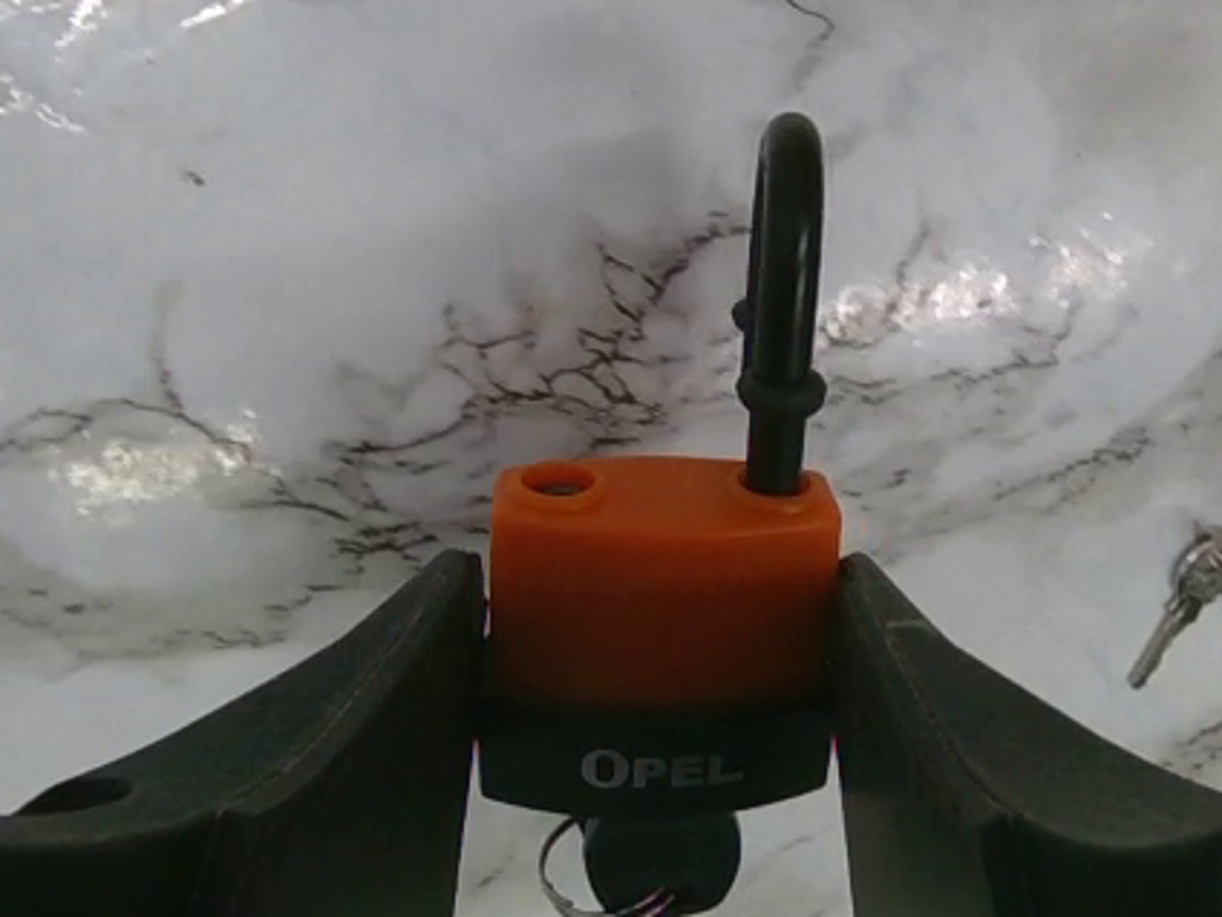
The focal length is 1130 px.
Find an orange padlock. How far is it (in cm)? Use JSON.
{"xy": [658, 575], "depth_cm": 13.0}
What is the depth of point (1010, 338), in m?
0.192
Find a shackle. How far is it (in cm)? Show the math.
Location: (785, 278)
Endpoints: (776, 116), (781, 494)
Apparent span = √((781 - 776)² + (494 - 116)²) = 378 px
Actual span ≈ 4.4 cm
Distance from the camera = focal length × actual span / apparent span = 1130 × 4.4 / 378 = 13.2 cm
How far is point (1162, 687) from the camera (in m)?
0.228
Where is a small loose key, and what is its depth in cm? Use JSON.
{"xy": [1197, 595], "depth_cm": 22.2}
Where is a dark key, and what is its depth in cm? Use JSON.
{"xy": [647, 878], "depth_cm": 15.6}
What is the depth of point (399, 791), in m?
0.099
